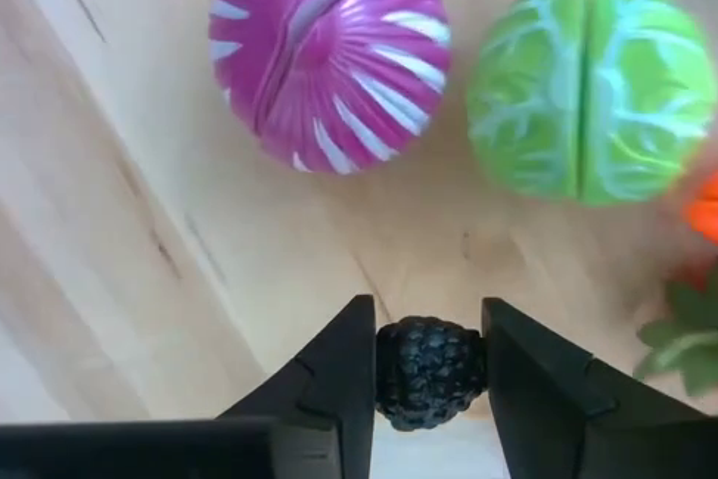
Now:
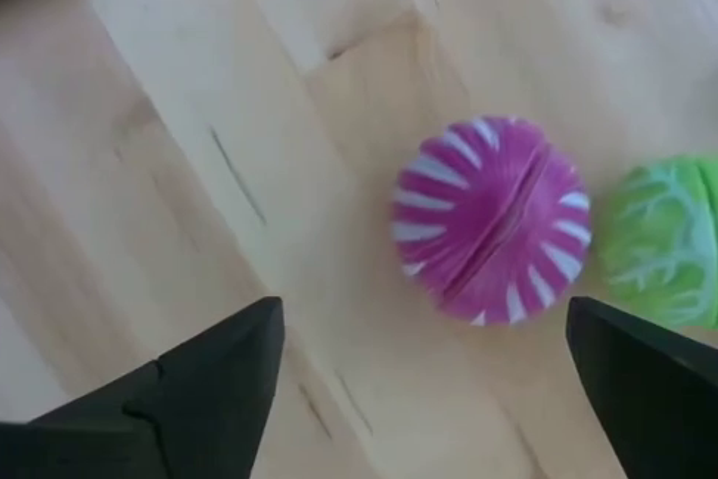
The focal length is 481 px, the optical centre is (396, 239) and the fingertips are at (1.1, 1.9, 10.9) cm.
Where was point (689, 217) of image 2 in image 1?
[553, 56]
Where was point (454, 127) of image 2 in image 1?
out of view
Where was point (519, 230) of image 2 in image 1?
[309, 46]
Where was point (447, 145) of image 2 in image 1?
out of view
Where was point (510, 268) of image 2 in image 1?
[311, 97]
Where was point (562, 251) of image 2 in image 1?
[383, 84]
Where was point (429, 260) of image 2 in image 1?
[237, 84]
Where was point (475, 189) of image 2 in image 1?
out of view
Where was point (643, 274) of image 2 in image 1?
[493, 126]
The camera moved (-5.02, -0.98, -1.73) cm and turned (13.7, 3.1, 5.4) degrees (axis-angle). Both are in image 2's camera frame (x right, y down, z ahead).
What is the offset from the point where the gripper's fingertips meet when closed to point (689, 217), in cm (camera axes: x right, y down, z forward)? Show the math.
Match in image 1: (553, 56)
Lens distortion: small
Without the rotation = (553, 56) rotated by (-13.7, -3.1, -5.4) degrees = (505, 169)
Shift in x = 505 - 689 = -184 px
Pixels from centre = 505 - 396 = 109 px
Depth = (focal length * move right - pixels from centre * move ahead) / shift = (481 * (-5.02) - 109 * (-1.73)) / (-184) = (-2414.62 - (-188.57)) / (-184) = -2226.05 / (-184) = 12.1 cm
Right of the camera = (x - centre x) * depth / focal length = (689 - 396) * 12.1 / 481 = 7.4 cm
Down from the camera = (y - centre y) * depth / focal length = (217 - 239) * 12.1 / 481 = -0.6 cm
Offset = (right, down, depth) - fingertips = (7.4, -0.6, 12.1) - (1.1, 1.9, 10.9) = (6.3, -2.5, 1.2) cm
Is that point where the fingertips would close? no
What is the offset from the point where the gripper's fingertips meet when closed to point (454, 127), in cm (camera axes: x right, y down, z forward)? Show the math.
Match in image 1: out of view, so can't triangulate
Depth by eye ~ 12.7 cm
Right of the camera = (x - centre x) * depth / focal length = (454 - 396) * 12.7 / 481 = 1.5 cm
Down from the camera = (y - centre y) * depth / focal length = (127 - 239) * 12.7 / 481 = -3.0 cm
Offset = (right, down, depth) - fingertips = (1.5, -3.0, 12.7) - (1.1, 1.9, 10.9) = (0.4, -4.9, 1.8) cm
Is that point where the fingertips would close? no
